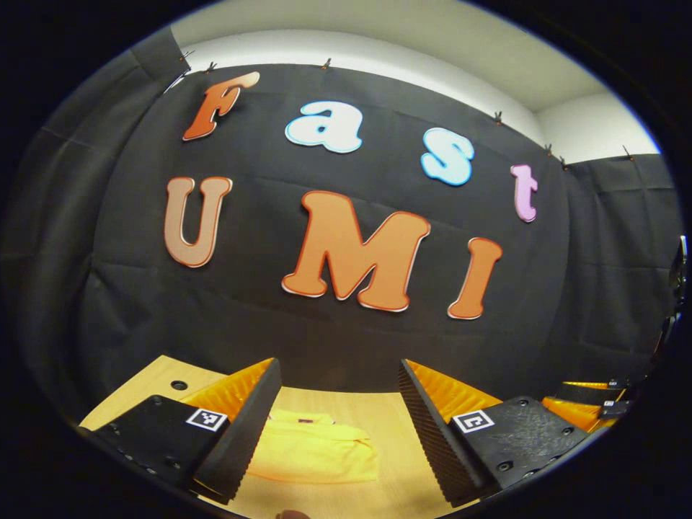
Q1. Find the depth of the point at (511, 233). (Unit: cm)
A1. 69.8 centimetres

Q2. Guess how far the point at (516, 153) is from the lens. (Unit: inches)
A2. 27.0 inches

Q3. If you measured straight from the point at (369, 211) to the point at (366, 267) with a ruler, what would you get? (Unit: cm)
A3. 17.7 centimetres

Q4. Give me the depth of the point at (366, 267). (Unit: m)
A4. 0.641 metres

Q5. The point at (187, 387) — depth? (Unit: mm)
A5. 482 millimetres

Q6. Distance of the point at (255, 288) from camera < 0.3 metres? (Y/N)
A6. N

